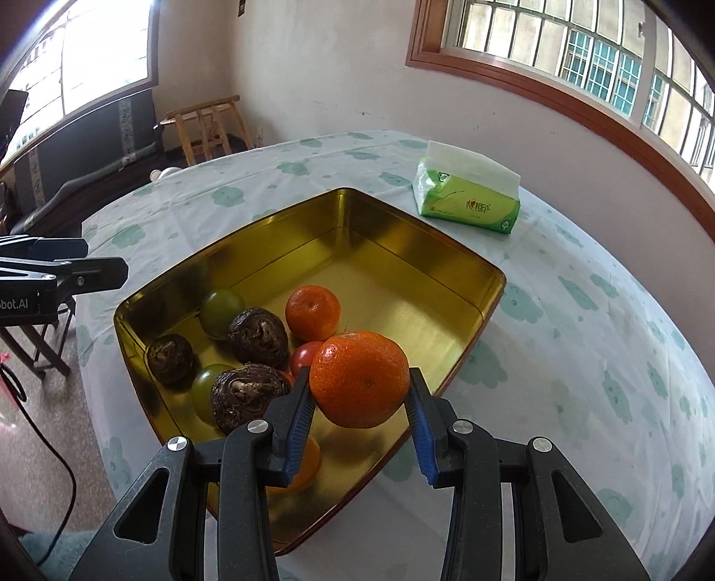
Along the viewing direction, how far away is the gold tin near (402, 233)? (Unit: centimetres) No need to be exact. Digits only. 24
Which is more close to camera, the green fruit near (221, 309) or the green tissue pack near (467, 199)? green fruit
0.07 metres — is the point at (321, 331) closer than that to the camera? No
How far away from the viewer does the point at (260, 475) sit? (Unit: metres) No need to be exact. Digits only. 0.06
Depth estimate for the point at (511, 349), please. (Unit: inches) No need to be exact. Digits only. 8
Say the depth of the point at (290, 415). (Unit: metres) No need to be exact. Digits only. 0.08
